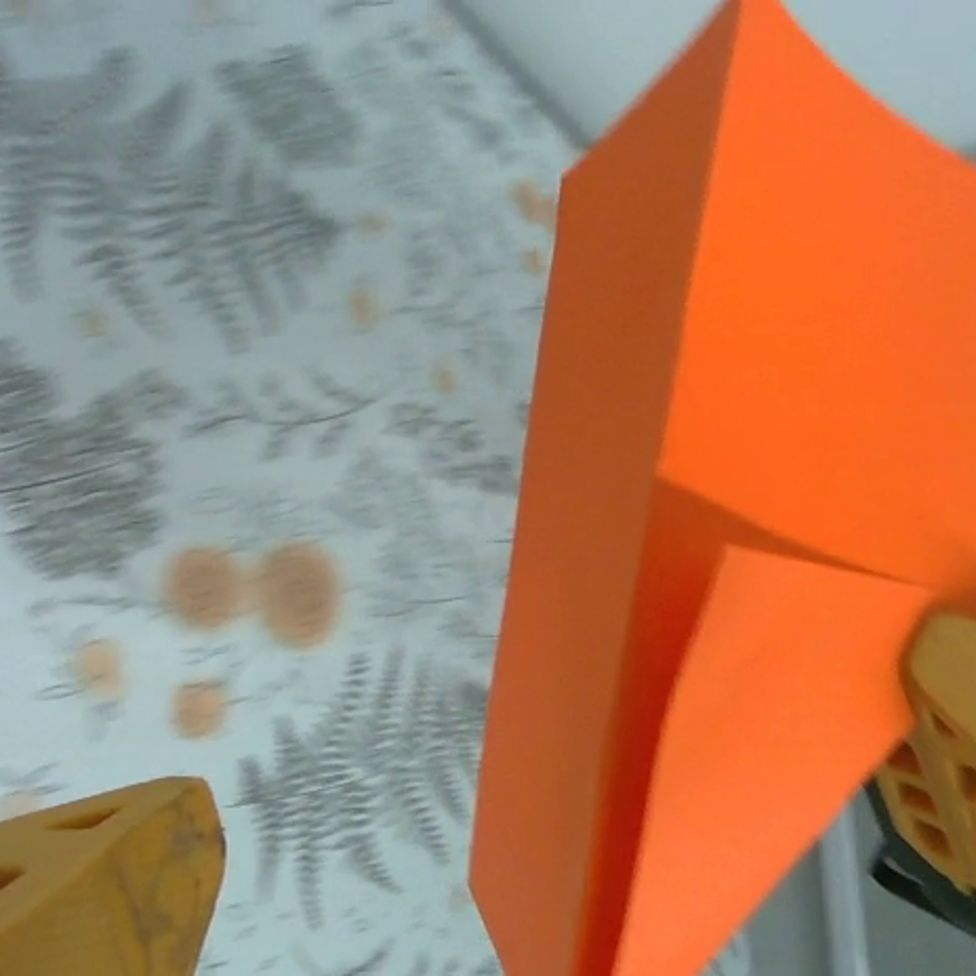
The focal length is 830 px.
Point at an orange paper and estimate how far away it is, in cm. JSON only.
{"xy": [781, 404], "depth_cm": 14.5}
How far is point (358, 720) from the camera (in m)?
0.330
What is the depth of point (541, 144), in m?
0.537
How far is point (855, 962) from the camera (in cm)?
68.2
